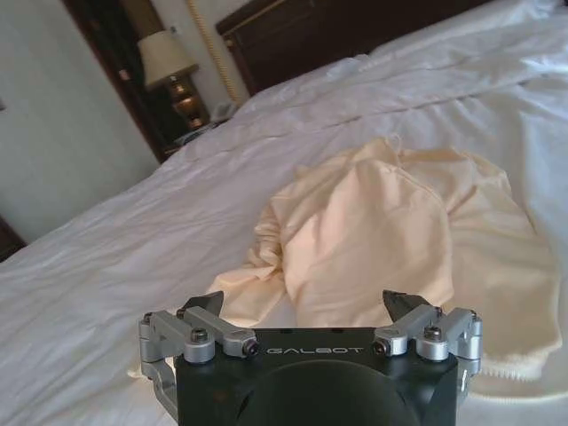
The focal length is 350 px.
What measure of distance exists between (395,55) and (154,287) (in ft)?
4.486

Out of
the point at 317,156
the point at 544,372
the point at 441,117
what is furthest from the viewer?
the point at 317,156

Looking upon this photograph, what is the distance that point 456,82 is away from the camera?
856 millimetres

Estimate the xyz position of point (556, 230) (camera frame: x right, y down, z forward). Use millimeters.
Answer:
(298, 14, 383)

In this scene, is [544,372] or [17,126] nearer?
[544,372]

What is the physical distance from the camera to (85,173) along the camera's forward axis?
3.389 meters

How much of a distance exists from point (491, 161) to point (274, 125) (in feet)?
2.837

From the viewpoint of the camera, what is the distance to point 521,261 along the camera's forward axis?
343 millimetres

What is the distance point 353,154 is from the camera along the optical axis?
1.959 feet

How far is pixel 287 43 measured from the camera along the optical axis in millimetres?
2191

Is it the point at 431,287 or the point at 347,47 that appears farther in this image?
the point at 347,47

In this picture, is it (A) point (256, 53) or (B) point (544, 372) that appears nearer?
(B) point (544, 372)

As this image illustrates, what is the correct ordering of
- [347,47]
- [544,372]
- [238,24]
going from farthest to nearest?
[238,24], [347,47], [544,372]

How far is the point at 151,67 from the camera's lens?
8.341ft

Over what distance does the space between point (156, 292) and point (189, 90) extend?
247.4 centimetres

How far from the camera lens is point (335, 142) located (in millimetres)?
928

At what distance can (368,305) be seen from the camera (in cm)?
37.1

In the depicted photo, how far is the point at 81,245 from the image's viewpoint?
3.567ft

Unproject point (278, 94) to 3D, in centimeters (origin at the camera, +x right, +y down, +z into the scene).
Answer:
(-4.6, -71.5, 202.4)

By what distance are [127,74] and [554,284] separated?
159.36 inches

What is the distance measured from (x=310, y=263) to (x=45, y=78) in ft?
12.301

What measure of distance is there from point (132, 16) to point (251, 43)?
123.8 cm

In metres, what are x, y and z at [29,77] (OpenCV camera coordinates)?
(-2.274, -1.245, 3.070)
